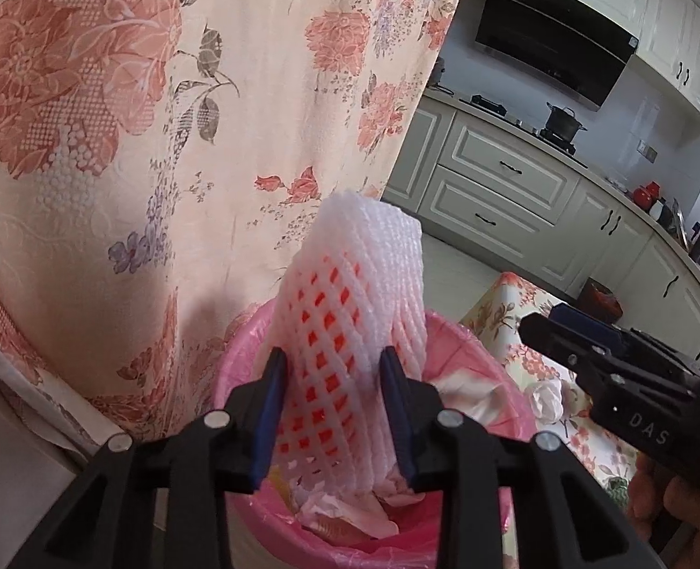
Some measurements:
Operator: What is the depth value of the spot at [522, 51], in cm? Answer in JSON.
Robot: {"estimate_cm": 143.1}
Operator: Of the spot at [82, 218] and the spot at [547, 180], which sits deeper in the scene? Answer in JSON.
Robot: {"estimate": "spot at [547, 180]"}
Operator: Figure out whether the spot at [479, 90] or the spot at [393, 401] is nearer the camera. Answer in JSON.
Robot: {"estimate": "spot at [393, 401]"}
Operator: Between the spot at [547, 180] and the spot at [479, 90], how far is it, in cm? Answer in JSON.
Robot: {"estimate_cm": 78.7}
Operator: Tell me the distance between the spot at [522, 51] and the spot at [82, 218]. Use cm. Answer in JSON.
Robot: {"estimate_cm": 224.4}
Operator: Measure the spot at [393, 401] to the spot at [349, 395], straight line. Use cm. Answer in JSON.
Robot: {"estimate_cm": 2.5}
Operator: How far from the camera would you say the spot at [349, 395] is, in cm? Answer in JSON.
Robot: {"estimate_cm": 11.0}
